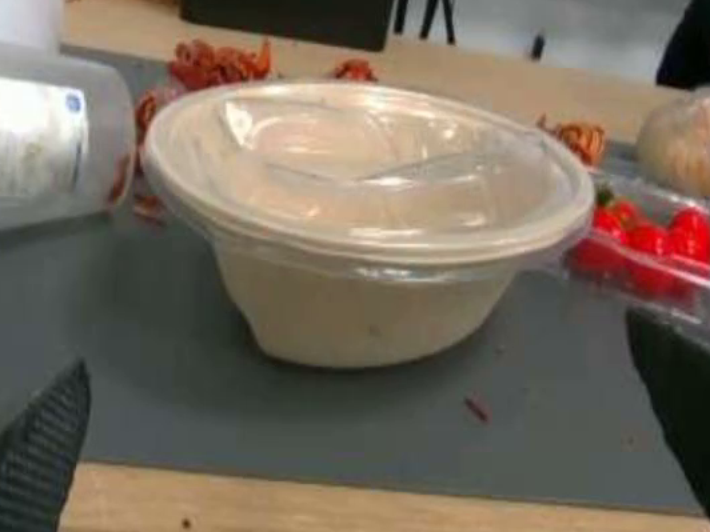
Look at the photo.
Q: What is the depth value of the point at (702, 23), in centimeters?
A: 202.2
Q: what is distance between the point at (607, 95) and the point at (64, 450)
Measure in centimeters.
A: 79.2
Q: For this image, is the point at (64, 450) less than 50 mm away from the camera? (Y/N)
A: N
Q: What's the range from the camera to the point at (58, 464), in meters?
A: 0.104
